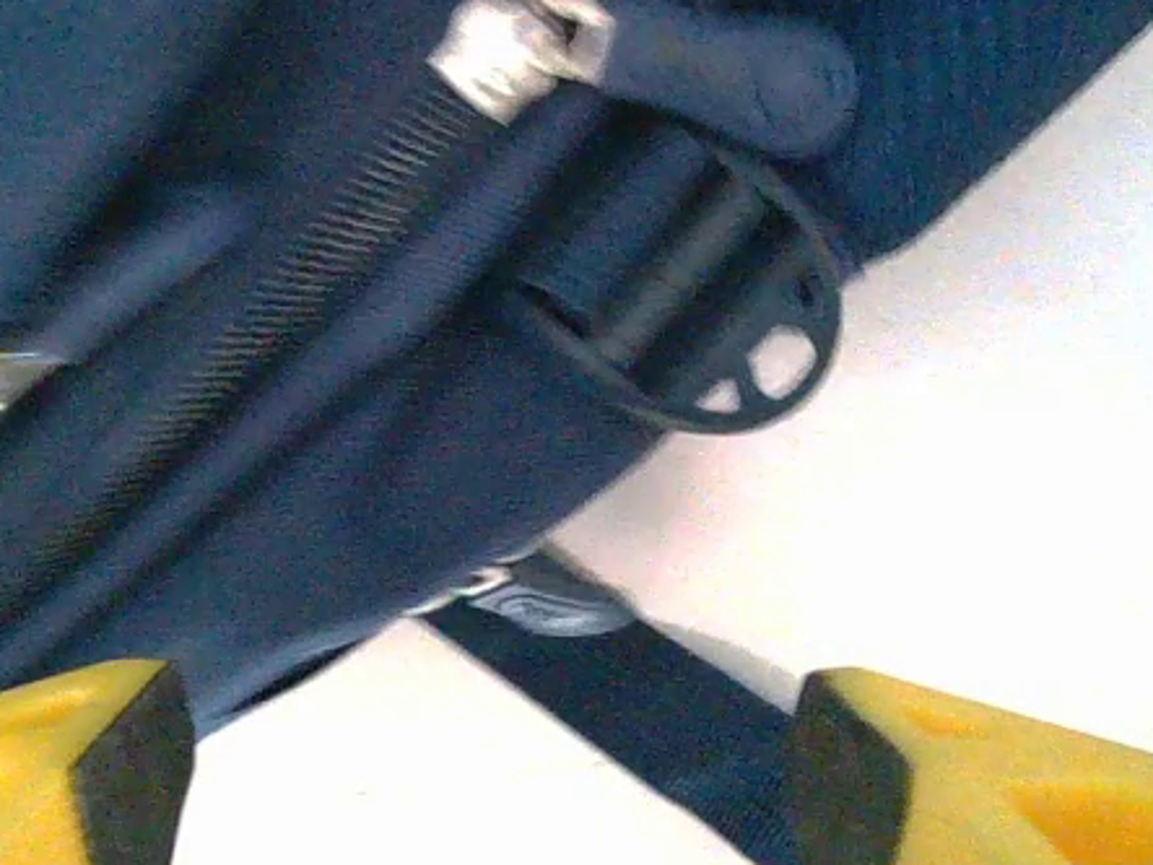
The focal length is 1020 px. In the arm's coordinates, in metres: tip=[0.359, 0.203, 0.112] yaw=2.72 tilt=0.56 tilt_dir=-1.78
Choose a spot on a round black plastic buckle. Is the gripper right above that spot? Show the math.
Round black plastic buckle: pixel (702, 336)
Where the gripper would land: (549, 584)
Error right in the image ≈ 0.022 m
Error up in the image ≈ 0.037 m
Image right, in the arm's axes = (cos(yaw), sin(yaw)) = (cos(2.72), sin(2.72)) = (-0.912, 0.409)
Image up, in the arm's axes = (-sin(yaw), cos(yaw)) = (-0.409, -0.912)
Move = error right · image right + error up · image up = 0.022 · (-0.912, 0.409) + 0.037 · (-0.409, -0.912) = (-0.035, -0.025) m
New position = tip + move = (0.359, 0.203) + (-0.035, -0.025) = (0.324, 0.178) m
Length of the move = √((-0.035)² + (-0.025)²) = 0.043 m
Lined up (within 0.02 m)? 0.043 ≥ 0.02, so no
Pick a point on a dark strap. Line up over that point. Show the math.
Dark strap: pixel (650, 700)
Where the gripper would land: (549, 584)
Error right in the image ≈ 0.017 m
Error up in the image ≈ -0.022 m
Image right, in the arm's axes = (cos(yaw), sin(yaw)) = (cos(2.72), sin(2.72)) = (-0.912, 0.409)
Image up, in the arm's axes = (-sin(yaw), cos(yaw)) = (-0.409, -0.912)
Move = error right · image right + error up · image up = 0.017 · (-0.912, 0.409) + (-0.022) · (-0.409, -0.912) = (-0.007, 0.027) m
New position = tip + move = (0.359, 0.203) + (-0.007, 0.027) = (0.352, 0.230) m
Length of the move = √((-0.007)² + 0.027²) = 0.028 m
Lined up before moving (within 0.02 m)? 0.028 ≥ 0.02, so no
